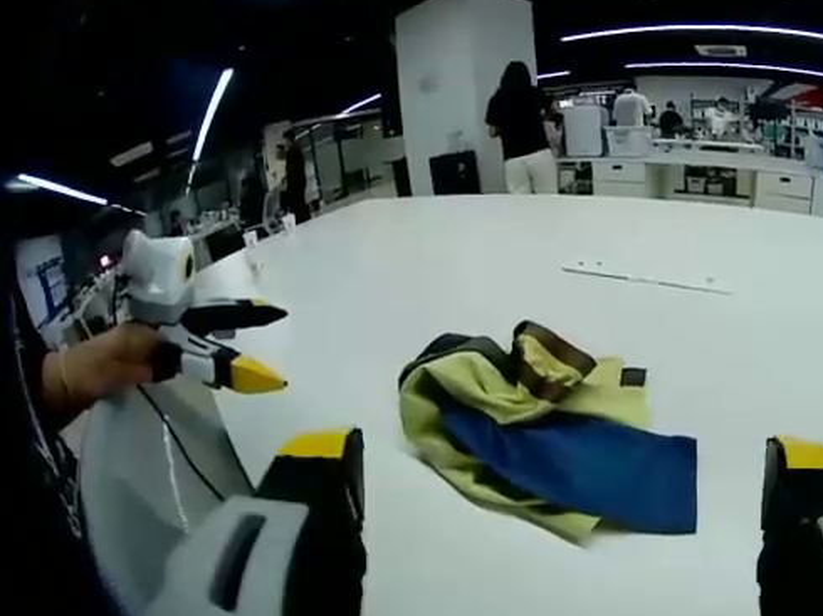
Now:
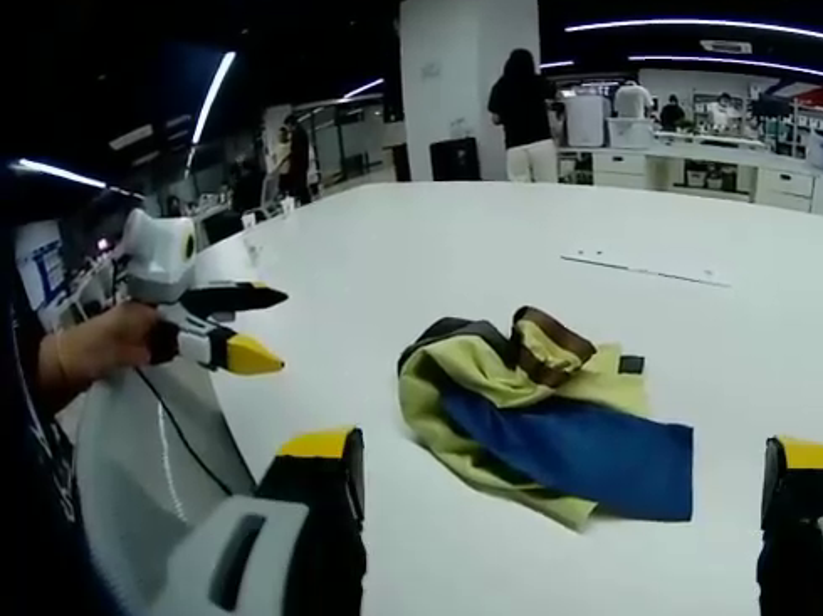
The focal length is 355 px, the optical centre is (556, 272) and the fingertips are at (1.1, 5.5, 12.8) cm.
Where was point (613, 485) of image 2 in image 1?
[616, 499]
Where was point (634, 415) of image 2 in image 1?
[636, 428]
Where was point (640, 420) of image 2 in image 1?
[643, 433]
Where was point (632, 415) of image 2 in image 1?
[634, 428]
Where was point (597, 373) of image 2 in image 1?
[598, 386]
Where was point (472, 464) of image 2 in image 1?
[474, 480]
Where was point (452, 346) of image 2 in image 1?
[452, 363]
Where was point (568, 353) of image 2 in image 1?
[569, 367]
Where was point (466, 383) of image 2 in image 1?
[467, 400]
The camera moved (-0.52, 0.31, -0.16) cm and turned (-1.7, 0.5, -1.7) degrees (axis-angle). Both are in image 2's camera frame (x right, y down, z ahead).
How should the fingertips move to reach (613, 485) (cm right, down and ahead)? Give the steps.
Same point in image 1: (616, 499)
Lens distortion: too large to triangulate
Depth ≈ 22.0 cm
Right of the camera ≈ 4.1 cm
Down from the camera ≈ 15.3 cm
Offset = (right, down, depth) - fingertips = (4.1, 15.3, 22.0) - (1.1, 5.5, 12.8) = (3.0, 9.8, 9.2) cm
Would closing now pinch that exact spot? no
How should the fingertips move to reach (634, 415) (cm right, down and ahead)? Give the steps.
Same point in image 1: (636, 428)
Lens distortion: small
Without the rotation = (636, 428) rotated by (1.7, -0.5, 1.7) degrees = (627, 418)
Shift in x = 627 - 634 = -7 px, too small to triangulate
Depth ≈ 28.8 cm
Right of the camera ≈ 6.8 cm
Down from the camera ≈ 12.5 cm
Offset = (right, down, depth) - fingertips = (6.8, 12.5, 28.8) - (1.1, 5.5, 12.8) = (5.7, 7.0, 16.0) cm
Would closing now pinch that exact spot? no
